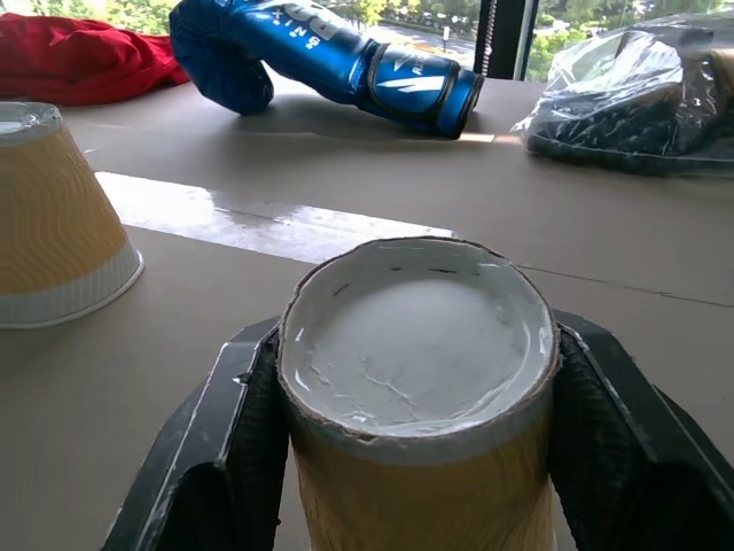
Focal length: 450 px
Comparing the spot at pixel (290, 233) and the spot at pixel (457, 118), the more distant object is the spot at pixel (457, 118).
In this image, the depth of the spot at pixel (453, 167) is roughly 29.6 cm.
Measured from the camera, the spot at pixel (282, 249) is 22.6 cm away.
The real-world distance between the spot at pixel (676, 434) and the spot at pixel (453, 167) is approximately 25.4 cm.
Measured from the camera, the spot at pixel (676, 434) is 5.9 cm away.
